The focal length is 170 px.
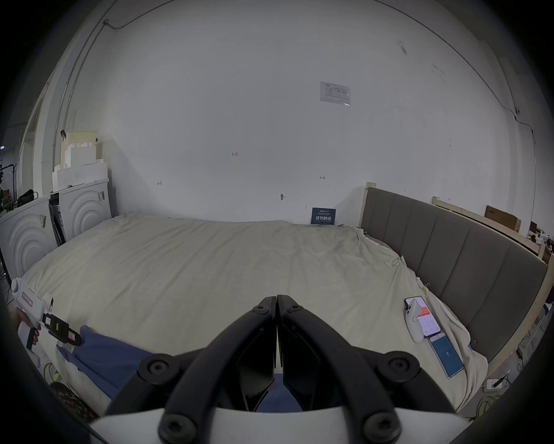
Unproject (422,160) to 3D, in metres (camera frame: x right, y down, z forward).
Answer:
(1.252, -0.536, 1.033)

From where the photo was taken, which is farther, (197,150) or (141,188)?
(141,188)

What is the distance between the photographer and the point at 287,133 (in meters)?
1.033

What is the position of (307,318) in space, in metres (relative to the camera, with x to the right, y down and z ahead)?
(0.015, 0.048, 0.074)

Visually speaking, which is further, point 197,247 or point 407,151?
point 407,151

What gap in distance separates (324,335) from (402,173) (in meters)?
1.489

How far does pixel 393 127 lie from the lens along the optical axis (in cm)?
97.7

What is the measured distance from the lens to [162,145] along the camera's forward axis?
3.403 ft

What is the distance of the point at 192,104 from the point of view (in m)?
0.951

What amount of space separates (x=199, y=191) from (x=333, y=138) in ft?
3.379

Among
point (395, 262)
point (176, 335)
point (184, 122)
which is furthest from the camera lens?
point (184, 122)

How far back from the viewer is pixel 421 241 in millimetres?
508

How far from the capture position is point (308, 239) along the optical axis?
2.891ft

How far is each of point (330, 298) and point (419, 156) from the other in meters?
1.428

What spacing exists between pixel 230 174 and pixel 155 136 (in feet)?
2.471

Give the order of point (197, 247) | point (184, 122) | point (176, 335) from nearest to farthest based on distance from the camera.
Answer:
point (176, 335) < point (197, 247) < point (184, 122)

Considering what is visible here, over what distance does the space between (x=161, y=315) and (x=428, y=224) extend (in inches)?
37.02

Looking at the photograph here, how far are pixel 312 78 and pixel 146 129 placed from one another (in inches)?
53.21

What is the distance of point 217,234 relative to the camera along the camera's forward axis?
89.4 cm

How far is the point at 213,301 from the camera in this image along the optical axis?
433 millimetres

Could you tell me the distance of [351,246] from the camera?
795mm

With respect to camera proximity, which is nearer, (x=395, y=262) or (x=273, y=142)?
(x=395, y=262)

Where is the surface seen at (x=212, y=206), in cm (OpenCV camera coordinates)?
(-47.5, -11.2, 118.4)
